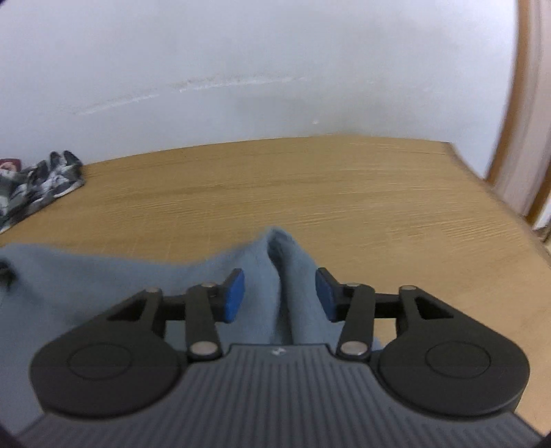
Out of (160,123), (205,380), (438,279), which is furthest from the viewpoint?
(160,123)

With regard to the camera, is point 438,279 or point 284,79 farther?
point 284,79

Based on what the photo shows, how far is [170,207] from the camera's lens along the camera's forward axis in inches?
14.87

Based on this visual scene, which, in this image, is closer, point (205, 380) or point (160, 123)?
point (205, 380)

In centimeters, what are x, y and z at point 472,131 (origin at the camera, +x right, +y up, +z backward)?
(59.8, 33.5, -58.1)

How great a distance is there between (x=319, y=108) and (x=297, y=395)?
1.959ft

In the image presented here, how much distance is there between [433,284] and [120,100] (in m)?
0.696

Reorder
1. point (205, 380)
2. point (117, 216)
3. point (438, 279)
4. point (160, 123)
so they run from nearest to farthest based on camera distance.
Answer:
point (205, 380) < point (438, 279) < point (117, 216) < point (160, 123)

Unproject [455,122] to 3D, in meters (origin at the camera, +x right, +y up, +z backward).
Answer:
(0.511, 0.341, -0.565)

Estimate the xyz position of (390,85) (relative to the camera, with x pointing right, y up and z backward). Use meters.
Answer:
(0.269, 0.375, -0.505)

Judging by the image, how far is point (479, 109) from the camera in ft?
1.760

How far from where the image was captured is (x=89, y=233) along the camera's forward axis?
1.100 ft

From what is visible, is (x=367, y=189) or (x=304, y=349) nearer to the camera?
(x=304, y=349)

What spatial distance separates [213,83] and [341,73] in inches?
11.34

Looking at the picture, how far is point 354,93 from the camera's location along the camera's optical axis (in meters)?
0.515

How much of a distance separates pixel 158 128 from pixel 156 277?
1.414 feet

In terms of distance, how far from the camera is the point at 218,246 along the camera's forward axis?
0.984ft

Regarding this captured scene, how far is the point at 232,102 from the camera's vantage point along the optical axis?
0.506m

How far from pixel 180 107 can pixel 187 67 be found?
0.096 metres

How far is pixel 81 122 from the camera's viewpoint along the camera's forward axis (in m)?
0.457

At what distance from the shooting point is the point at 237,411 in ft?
0.135

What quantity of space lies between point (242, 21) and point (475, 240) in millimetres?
596

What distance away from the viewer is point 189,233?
0.324 metres
